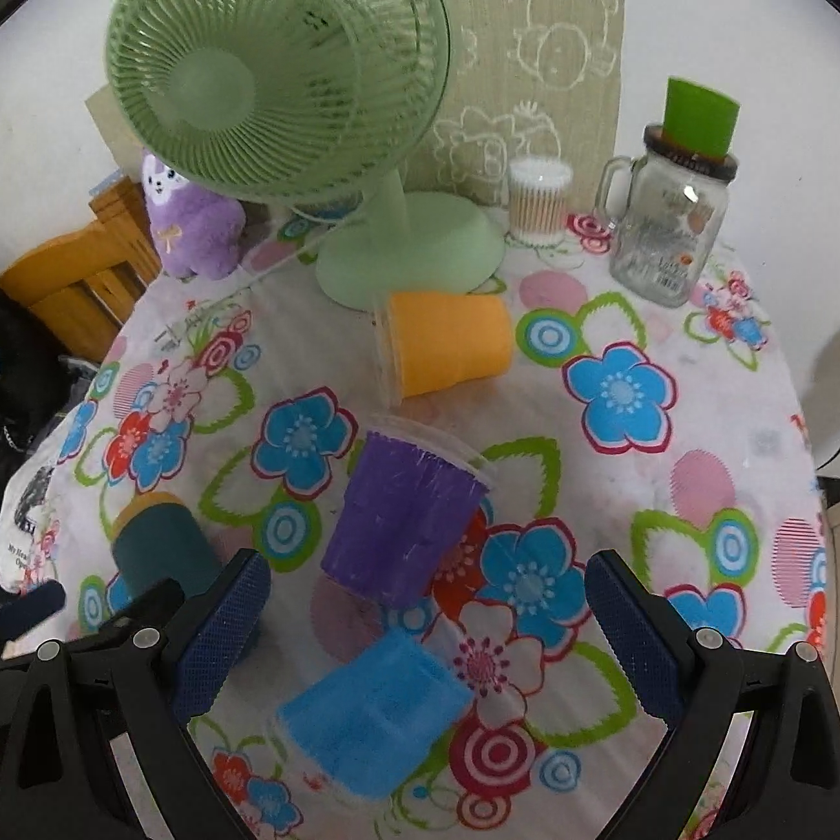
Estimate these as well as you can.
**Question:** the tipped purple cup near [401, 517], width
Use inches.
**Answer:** 2.3 inches

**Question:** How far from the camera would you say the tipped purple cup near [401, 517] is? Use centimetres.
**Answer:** 17.0 centimetres

